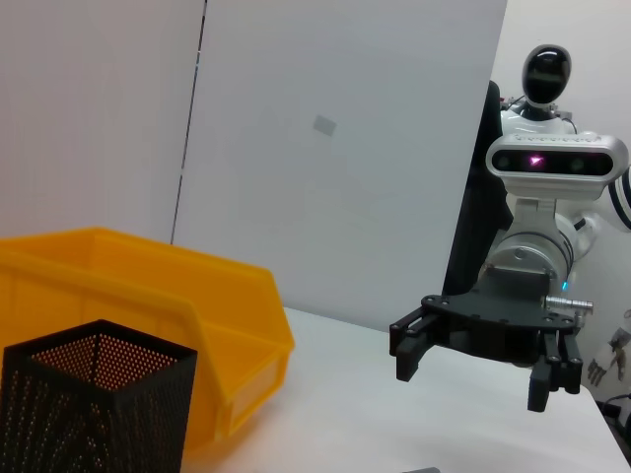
Find the depth of the point at (194, 90). I need it in m. A rough figure will do. Its depth is about 0.85 meters.
Which one is more distant from the lens: the point at (625, 352) or the point at (215, 375)? The point at (625, 352).
Depth to the point at (440, 424), please. I need it in m. A rough figure will do. Looks like 0.56 meters.
What depth does the camera see the point at (223, 385) at? I need it in m. A rough figure will do. The point at (223, 385) sits about 0.40 meters away.
From the camera, how far is the point at (384, 181)? I need it in m. A rough figure will do. Depth: 0.81 meters.
Estimate the distance between the camera and the point at (224, 17). I need it in m. A rough figure will do. About 0.83 meters from the camera.
I'm wondering how far the point at (224, 17) is from the point at (223, 385). I need it in m. A rough figure will do. Estimated: 0.59 meters.
Measure the straight-line distance from the point at (215, 375) to the point at (194, 90). I need it in m. A rough figure will do. 0.56 meters
